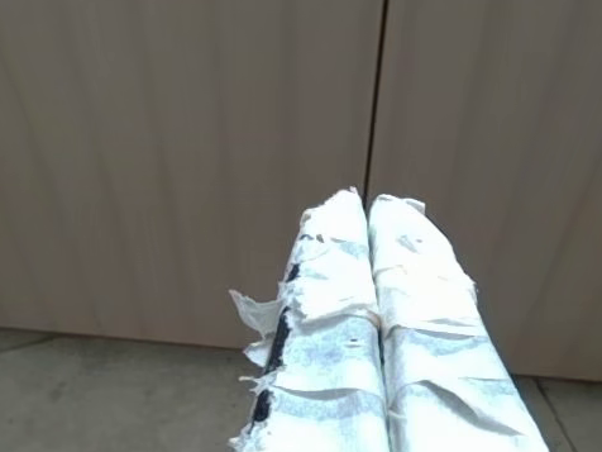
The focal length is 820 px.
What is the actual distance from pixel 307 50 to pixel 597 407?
20.09 inches

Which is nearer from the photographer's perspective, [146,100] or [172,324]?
[146,100]

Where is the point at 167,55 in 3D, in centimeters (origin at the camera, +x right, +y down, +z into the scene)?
(-8.2, -10.4, 51.5)

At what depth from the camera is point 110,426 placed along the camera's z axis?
31.24 inches

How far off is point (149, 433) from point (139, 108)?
0.36 metres

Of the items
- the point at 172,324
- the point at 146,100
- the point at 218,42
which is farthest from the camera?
the point at 172,324

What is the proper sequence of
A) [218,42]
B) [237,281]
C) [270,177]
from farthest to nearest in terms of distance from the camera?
[237,281] > [270,177] > [218,42]

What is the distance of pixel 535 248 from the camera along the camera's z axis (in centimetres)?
62.9

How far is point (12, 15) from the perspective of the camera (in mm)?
503

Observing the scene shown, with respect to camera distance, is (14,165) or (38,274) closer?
(14,165)

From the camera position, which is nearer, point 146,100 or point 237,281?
point 146,100

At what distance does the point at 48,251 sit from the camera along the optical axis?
0.70m

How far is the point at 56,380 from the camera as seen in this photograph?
0.82m

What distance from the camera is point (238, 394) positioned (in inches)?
32.34

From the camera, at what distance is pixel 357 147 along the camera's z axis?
0.56 metres

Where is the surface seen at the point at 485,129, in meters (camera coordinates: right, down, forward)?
(0.116, -0.061, 0.538)

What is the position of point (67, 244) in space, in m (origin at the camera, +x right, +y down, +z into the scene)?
(-0.193, 0.015, 0.687)

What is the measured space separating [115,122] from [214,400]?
0.35 meters

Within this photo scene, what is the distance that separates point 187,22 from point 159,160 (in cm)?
12.8

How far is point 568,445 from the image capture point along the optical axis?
0.80 m

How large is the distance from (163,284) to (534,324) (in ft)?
1.05

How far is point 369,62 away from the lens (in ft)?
1.66

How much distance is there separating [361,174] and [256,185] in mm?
77
